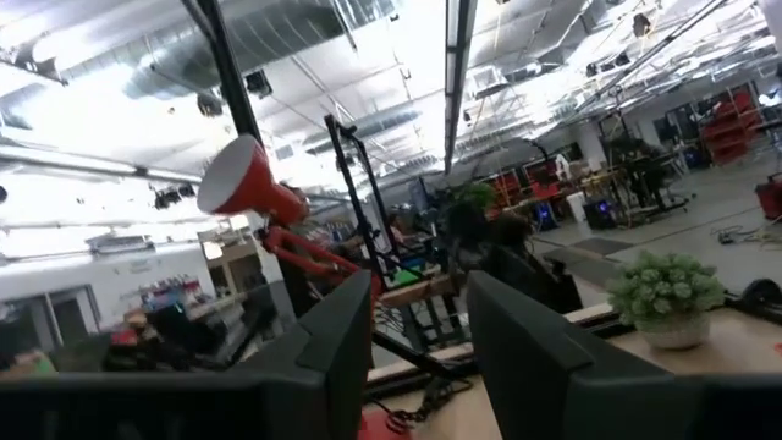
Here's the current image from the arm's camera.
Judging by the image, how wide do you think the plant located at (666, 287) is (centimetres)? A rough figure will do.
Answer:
around 9 centimeters
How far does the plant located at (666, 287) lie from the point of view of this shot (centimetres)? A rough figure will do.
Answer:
around 56 centimeters
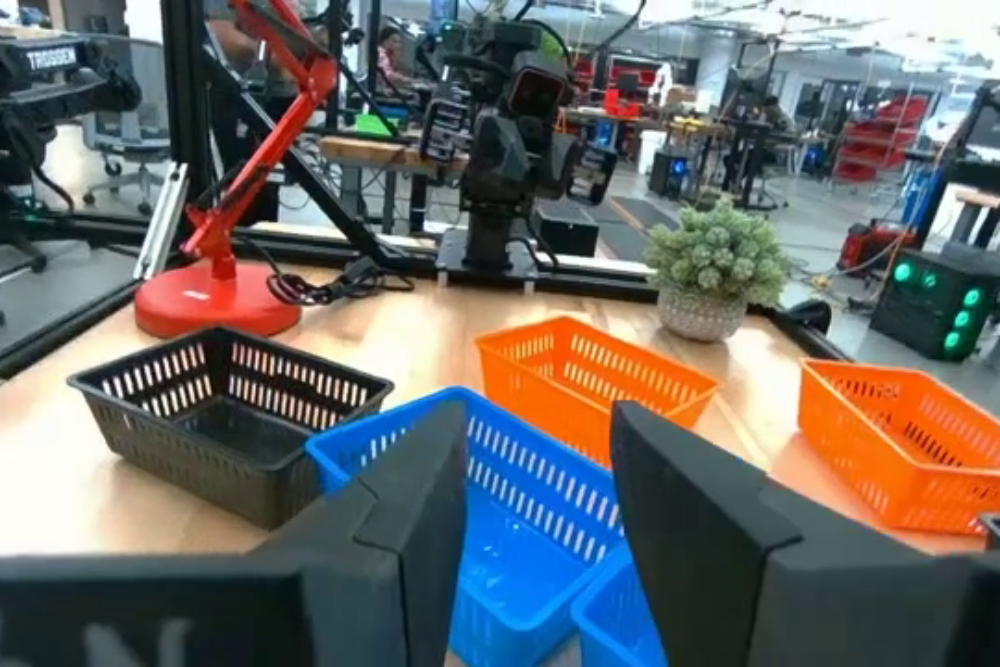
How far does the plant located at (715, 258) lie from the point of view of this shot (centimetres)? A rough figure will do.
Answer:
around 61 centimeters
